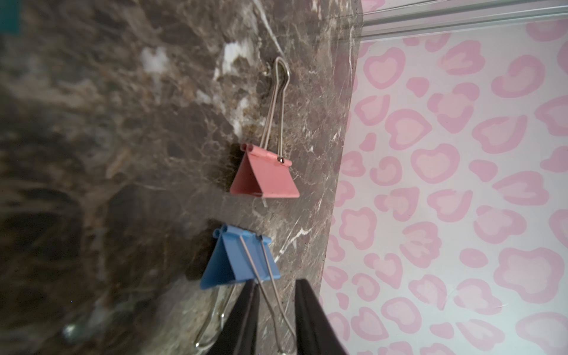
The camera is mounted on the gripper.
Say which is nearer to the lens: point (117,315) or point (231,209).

Point (117,315) is in front.

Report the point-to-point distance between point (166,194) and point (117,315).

Approximately 3.9 centimetres.

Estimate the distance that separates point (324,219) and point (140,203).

I'd say 27.9 centimetres.

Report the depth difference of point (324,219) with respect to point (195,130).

Something like 23.4 centimetres.

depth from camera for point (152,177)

Maybe 6.7 centimetres.

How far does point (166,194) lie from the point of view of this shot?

Close to 7.3 centimetres.

